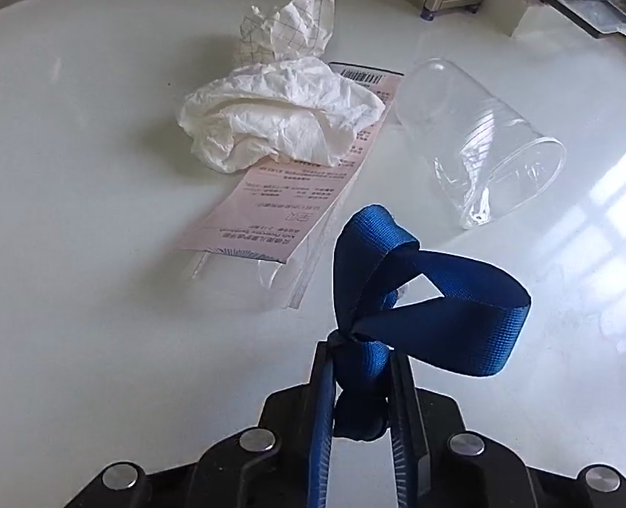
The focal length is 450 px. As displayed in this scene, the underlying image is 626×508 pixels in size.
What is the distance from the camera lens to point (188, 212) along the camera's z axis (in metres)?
0.210

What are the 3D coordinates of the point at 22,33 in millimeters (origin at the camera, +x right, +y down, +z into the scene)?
(-233, -167, 260)

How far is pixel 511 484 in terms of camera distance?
0.063 m

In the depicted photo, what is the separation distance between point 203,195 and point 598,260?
0.239 metres

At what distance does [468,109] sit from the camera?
217 millimetres

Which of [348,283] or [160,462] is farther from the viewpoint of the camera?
[160,462]

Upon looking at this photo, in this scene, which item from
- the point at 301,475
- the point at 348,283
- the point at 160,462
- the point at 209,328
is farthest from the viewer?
the point at 209,328

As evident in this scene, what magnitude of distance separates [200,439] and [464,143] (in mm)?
187

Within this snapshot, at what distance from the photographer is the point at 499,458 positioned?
70 millimetres

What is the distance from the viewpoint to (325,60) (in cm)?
28.4

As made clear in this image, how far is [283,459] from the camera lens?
7.7 centimetres

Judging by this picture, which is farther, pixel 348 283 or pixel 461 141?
pixel 461 141

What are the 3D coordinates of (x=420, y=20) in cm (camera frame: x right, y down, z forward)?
(8.9, -20.4, 34.0)

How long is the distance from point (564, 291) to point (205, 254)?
195 mm

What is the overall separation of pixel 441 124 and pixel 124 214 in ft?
0.566

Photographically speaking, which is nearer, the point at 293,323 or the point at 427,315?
the point at 427,315

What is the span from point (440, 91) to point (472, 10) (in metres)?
0.215

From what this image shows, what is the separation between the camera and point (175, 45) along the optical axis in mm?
270

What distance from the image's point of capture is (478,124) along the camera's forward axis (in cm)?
21.0

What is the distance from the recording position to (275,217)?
18.1 cm

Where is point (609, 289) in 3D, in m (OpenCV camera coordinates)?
(0.183, 0.023, 0.231)

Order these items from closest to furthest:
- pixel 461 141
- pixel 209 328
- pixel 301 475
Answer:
pixel 301 475 < pixel 209 328 < pixel 461 141
